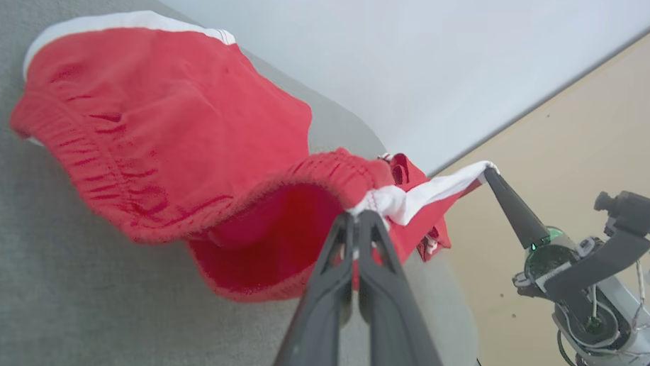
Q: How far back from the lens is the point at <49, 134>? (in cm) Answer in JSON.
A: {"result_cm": 18.0}
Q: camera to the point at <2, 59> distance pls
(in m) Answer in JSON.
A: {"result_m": 0.203}
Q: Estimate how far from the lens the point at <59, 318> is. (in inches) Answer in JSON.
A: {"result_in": 5.9}
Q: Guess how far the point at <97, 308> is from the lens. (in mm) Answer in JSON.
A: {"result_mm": 164}
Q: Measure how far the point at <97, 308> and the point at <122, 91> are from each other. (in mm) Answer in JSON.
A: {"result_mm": 128}
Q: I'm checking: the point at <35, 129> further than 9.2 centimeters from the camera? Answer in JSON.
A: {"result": true}
